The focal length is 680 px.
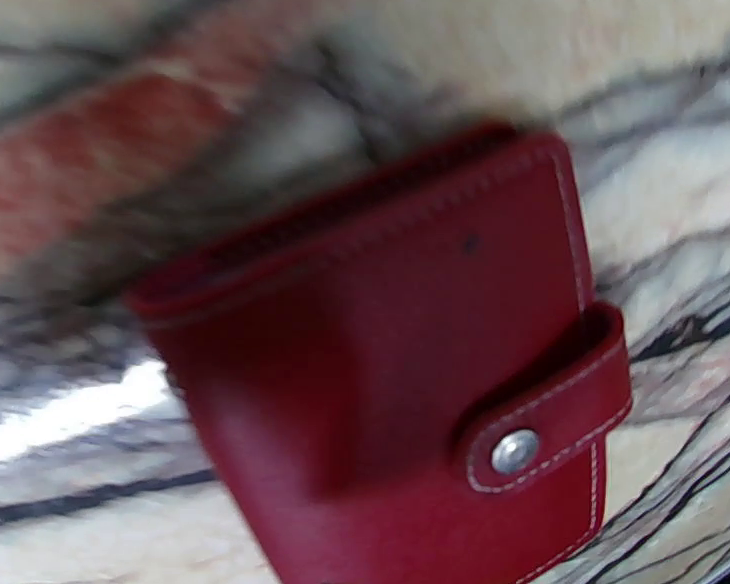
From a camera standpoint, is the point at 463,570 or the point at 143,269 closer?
the point at 143,269

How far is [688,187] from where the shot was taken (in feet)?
0.427

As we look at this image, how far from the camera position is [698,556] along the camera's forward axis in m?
0.191

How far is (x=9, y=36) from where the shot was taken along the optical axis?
0.294 ft

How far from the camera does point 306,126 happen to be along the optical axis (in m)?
0.107

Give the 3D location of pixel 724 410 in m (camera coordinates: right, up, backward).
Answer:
(0.103, -0.034, -0.162)

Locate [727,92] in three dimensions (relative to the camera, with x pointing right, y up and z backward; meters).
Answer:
(0.083, 0.039, -0.124)

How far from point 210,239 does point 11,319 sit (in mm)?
39

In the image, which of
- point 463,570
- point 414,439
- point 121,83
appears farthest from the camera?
point 463,570

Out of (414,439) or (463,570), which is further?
(463,570)

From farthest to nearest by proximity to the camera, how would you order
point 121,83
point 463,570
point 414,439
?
point 463,570 → point 414,439 → point 121,83

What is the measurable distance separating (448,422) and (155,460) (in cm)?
5.8

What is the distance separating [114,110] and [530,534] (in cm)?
12.3

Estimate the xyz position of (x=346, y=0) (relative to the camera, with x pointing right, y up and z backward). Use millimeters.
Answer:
(-1, 46, -100)

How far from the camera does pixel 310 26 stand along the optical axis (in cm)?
10.1

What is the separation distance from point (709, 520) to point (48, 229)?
0.205 m

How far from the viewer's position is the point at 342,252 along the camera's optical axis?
10.1 cm

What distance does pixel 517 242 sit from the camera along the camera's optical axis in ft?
0.365

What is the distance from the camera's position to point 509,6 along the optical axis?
0.107m

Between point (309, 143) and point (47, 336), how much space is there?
0.058 meters

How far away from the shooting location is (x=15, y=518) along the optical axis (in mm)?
126

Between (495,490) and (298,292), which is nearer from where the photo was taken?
(298,292)
